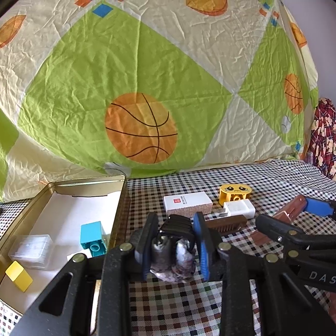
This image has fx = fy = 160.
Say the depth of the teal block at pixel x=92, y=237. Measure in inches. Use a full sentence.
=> The camera is separated from the teal block at pixel x=92, y=237 by 7 in.
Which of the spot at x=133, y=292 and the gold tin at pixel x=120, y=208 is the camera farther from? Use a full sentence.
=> Comparing how far the spot at x=133, y=292 and the gold tin at pixel x=120, y=208 are from the camera, the farther is the gold tin at pixel x=120, y=208.
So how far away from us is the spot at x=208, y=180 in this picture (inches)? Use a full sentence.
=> The distance from the camera to the spot at x=208, y=180 comes out to 15 in.
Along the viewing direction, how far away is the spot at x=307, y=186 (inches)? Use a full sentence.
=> Measured from the camera, the spot at x=307, y=186 is 12 in away.
